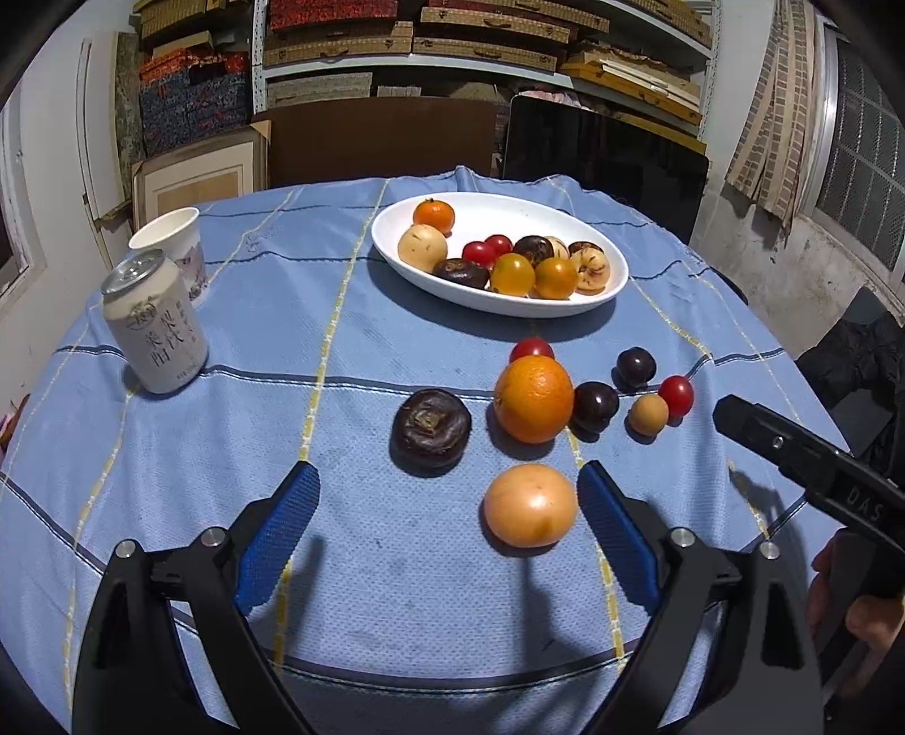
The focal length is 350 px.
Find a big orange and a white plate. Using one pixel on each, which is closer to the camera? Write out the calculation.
Big orange: pixel (532, 394), depth ≈ 16.8 cm
White plate: pixel (482, 215), depth ≈ 39.9 cm
Depths: 16.8 < 39.9
Closer to the camera: big orange
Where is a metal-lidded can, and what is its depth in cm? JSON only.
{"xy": [152, 320], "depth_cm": 15.5}
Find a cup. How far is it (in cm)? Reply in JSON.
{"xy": [174, 233], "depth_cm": 19.9}
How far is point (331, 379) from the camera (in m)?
0.215
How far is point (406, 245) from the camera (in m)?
0.273
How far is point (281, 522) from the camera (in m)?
0.083
